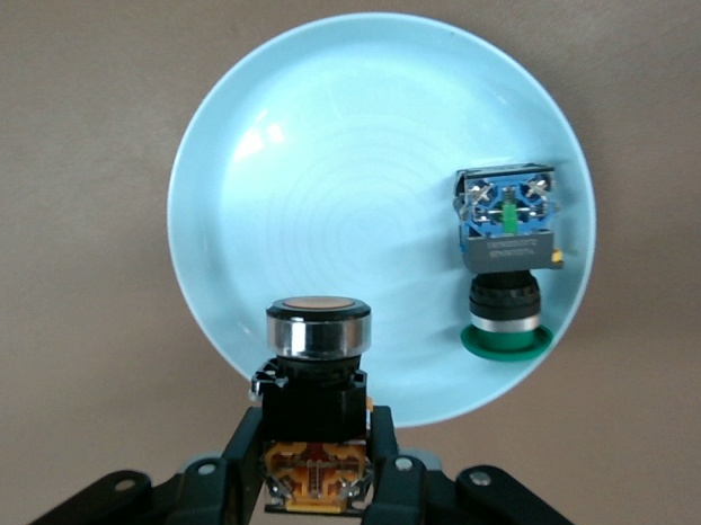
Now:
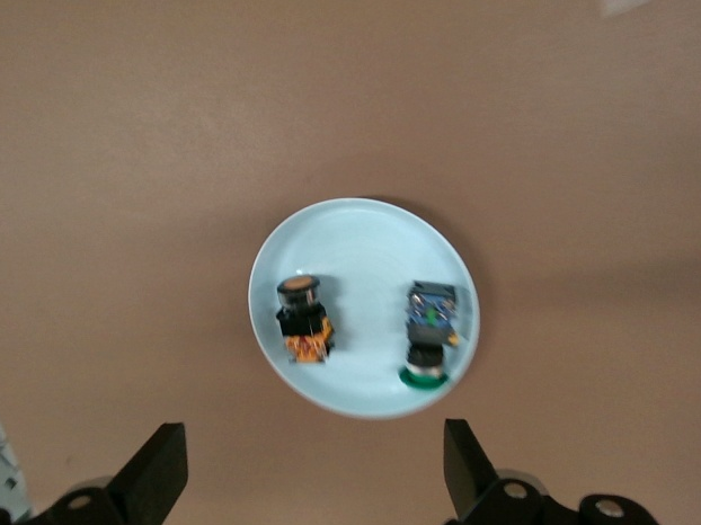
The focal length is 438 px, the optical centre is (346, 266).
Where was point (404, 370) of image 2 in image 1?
[472, 333]
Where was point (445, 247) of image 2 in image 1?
[511, 80]
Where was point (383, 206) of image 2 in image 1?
[378, 27]
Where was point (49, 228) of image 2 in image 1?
out of view
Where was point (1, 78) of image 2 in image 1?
out of view
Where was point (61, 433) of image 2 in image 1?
out of view
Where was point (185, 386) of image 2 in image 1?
[125, 436]
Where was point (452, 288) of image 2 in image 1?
[537, 165]
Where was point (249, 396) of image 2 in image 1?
[224, 430]
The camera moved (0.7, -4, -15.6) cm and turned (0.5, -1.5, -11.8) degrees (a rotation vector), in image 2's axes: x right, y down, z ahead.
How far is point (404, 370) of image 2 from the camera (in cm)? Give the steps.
Same point in image 1: (472, 333)
Lens distortion: small
Without the rotation = (472, 333) rotated by (-0.5, 1.5, 11.8) degrees = (468, 363)
Parallax in x = 468 - 404 = 64 px
Pixels from centre = 468 - 346 = 122 px
Depth = (focal length * move right - pixels from centre * move ahead) / parallax = (438 * 0.7 - 122 * (-15.6)) / 64 = (306.6 - (-1903.2)) / 64 = 2209.8 / 64 = 34.5 cm
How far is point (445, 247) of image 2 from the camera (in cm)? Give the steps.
Same point in image 1: (511, 80)
Lens distortion: small
Without the rotation = (511, 80) rotated by (-0.5, 1.5, 11.8) degrees = (558, 121)
Parallax in y = 121 - 247 = -126 px
Pixels from centre = 121 - 266 = -145 px
Depth = (focal length * move down - pixels from centre * move ahead) / parallax = (438 * (-4) - (-145) * (-15.6)) / (-126) = (-1752 - 2262) / (-126) = -4014 / (-126) = 31.9 cm
